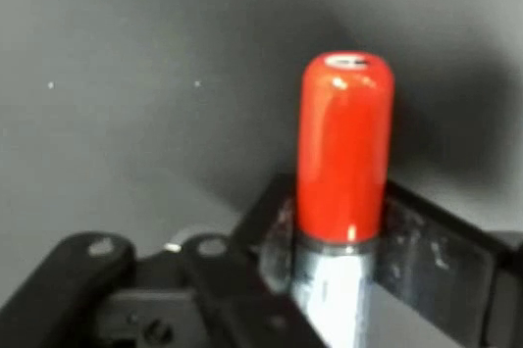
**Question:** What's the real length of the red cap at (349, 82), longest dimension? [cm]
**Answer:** Probably 3.9 cm.

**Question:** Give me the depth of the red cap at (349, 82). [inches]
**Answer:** 5.5 in from the camera.

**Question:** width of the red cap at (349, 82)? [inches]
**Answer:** The red cap at (349, 82): about 0.7 in.

